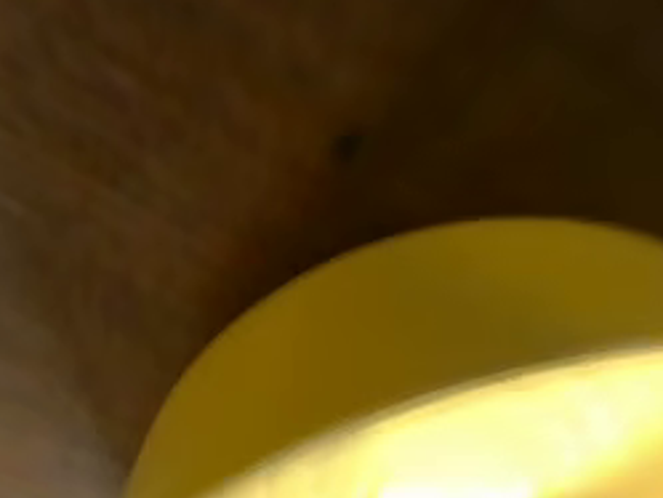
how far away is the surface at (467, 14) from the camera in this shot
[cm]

I'd estimate 10.3 cm.

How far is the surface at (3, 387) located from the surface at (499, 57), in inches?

They're about 3.1 in apart.

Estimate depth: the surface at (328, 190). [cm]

About 11.1 cm.

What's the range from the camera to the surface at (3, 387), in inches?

Maybe 4.6 in.

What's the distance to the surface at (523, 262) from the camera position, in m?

0.101 m, roughly.

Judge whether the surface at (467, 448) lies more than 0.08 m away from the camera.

Yes.

